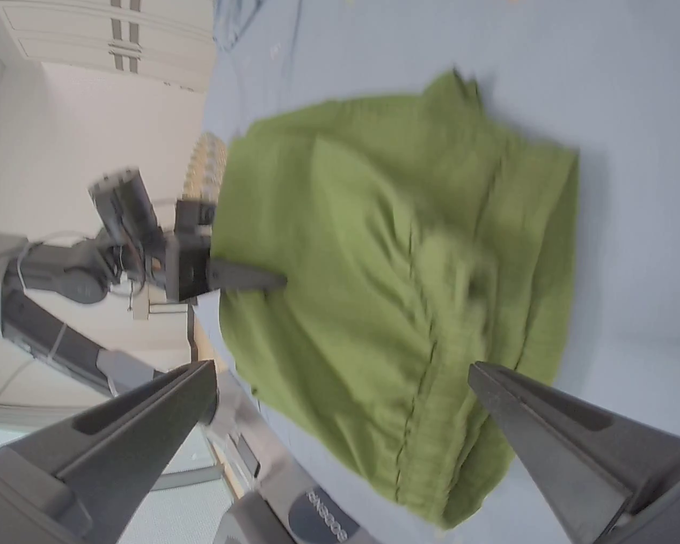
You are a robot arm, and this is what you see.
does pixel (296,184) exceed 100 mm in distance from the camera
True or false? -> True.
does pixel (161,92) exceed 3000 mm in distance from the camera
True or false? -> False.
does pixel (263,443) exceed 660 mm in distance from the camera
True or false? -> False.
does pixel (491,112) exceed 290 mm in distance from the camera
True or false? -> False.
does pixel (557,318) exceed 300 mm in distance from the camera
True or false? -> False.
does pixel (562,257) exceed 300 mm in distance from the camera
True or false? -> False.
